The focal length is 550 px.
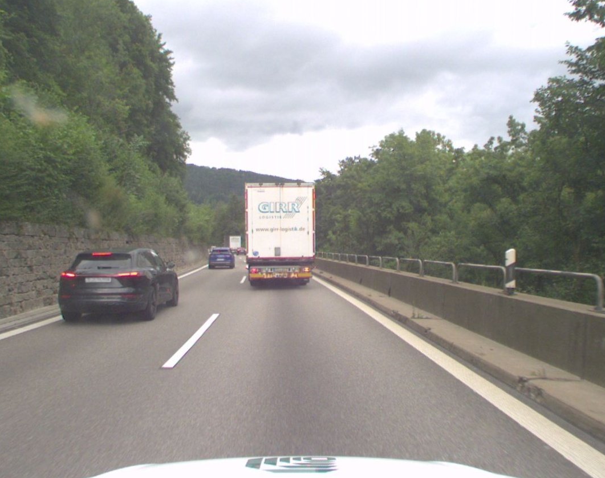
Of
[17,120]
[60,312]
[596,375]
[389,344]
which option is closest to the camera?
[596,375]

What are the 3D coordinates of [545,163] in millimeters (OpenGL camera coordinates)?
(6971, 2109, -16212)

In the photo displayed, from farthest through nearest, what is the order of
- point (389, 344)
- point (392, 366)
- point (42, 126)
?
point (42, 126), point (389, 344), point (392, 366)

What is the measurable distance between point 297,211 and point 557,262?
874cm

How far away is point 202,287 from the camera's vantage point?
22.5 m

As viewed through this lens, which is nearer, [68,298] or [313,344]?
[313,344]

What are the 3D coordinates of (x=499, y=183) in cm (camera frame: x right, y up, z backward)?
(787, 217, -2263)

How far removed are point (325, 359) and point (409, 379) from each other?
1.45 metres

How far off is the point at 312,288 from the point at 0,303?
39.1 feet

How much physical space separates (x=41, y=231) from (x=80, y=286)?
602cm

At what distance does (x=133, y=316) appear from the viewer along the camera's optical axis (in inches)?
426

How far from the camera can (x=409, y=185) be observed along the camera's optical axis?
39.3 m

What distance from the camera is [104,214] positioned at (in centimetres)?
2184

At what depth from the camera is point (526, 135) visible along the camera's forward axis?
899 inches

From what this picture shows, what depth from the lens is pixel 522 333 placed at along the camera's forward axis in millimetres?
7450

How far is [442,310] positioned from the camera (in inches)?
433

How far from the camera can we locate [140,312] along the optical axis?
1089 centimetres

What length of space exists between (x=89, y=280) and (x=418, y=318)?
6372 millimetres

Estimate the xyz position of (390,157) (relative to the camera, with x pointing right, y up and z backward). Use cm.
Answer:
(613, 563, -3939)

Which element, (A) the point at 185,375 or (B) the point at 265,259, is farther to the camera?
(B) the point at 265,259

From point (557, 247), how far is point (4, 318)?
1598 centimetres

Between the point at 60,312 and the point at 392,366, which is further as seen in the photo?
the point at 60,312

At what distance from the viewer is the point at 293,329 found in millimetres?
10550
